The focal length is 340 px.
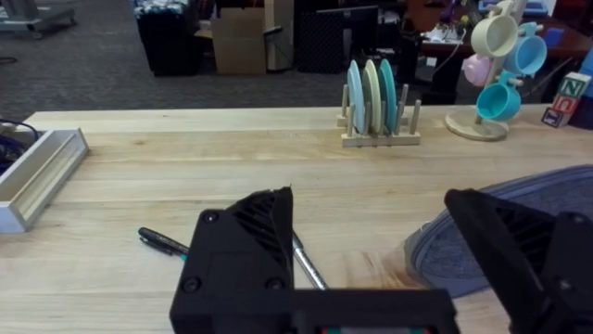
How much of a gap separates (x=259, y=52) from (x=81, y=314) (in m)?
3.036

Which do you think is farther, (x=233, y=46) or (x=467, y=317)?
(x=233, y=46)

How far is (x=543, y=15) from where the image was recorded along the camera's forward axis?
63.71 inches

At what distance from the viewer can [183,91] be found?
2.938 meters

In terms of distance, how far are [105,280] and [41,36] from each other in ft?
17.849

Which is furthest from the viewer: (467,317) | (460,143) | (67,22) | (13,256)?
(67,22)

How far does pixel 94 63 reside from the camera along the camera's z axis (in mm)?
3534

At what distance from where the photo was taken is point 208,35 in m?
3.181

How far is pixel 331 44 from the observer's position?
3.046 meters

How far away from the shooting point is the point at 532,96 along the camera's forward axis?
267.3cm

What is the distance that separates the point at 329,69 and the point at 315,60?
0.153 metres

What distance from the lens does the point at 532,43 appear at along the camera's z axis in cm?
50.5

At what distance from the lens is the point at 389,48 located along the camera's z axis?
3.257 m

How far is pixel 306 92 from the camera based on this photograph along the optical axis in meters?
2.903

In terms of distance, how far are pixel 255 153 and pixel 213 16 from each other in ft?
9.557

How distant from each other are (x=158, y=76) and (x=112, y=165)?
3.029 m

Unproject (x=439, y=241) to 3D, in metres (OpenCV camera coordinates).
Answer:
(0.134, 0.065, 0.310)

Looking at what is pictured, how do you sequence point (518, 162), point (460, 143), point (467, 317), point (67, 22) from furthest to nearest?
1. point (67, 22)
2. point (460, 143)
3. point (518, 162)
4. point (467, 317)

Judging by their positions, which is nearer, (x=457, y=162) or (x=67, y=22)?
(x=457, y=162)

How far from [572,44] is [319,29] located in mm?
2028

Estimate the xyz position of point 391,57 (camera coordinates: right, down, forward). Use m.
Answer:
(0.939, -1.080, 3.248)

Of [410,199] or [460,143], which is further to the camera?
[460,143]

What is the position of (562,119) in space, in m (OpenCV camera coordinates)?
(0.460, -0.087, 0.577)
